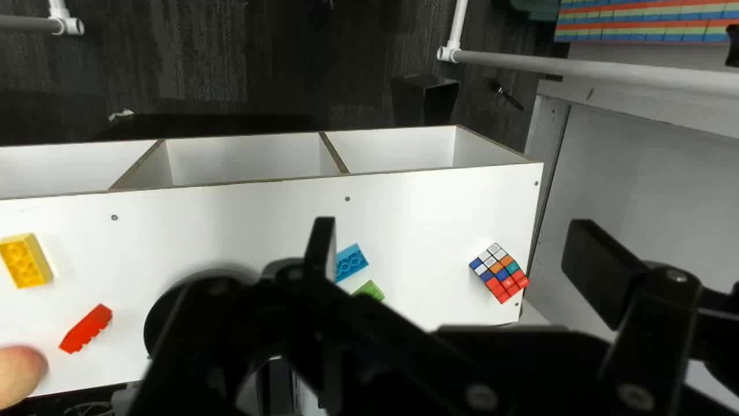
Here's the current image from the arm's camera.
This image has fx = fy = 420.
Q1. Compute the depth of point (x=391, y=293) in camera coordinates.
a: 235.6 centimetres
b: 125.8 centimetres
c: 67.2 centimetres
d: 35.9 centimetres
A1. c

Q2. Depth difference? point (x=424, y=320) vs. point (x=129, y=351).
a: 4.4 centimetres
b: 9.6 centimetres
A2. b

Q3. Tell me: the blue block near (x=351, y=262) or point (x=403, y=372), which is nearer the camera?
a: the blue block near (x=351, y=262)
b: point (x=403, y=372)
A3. b

